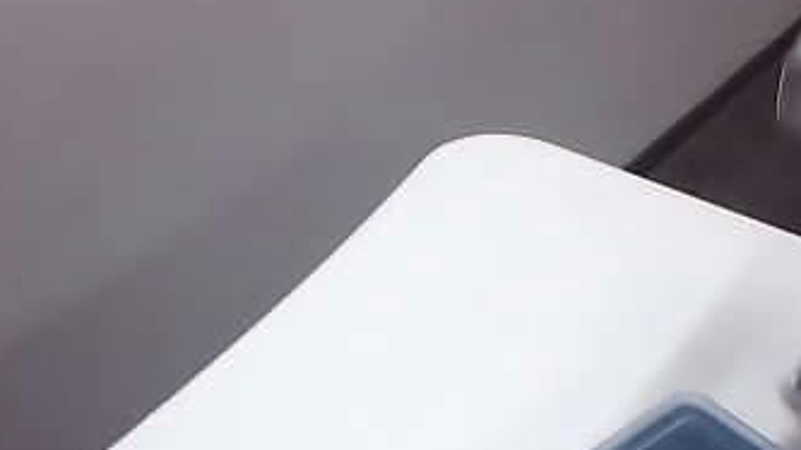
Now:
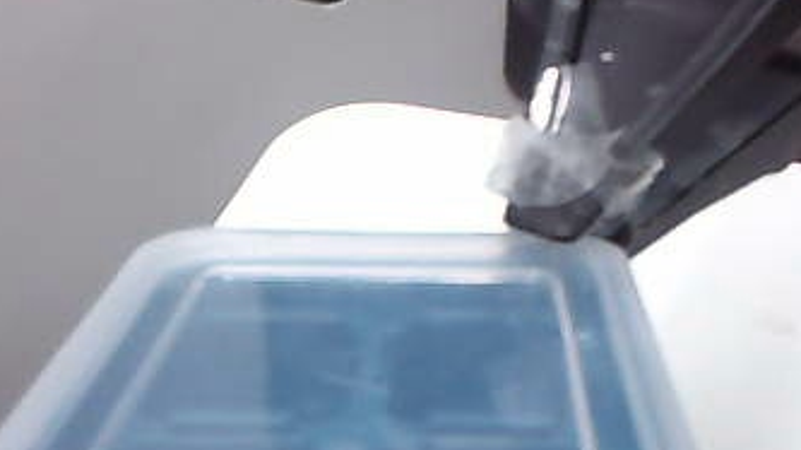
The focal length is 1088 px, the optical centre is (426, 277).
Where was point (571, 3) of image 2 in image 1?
moved
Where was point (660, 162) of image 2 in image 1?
moved
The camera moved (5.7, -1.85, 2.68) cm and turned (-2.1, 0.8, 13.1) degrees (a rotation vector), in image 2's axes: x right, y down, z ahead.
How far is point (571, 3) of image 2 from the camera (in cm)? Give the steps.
Match in image 1: it moved, so can't triangulate
Depth: about 17.0 cm
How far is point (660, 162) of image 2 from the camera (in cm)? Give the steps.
Match in image 1: it moved, so can't triangulate
Depth: about 17.6 cm
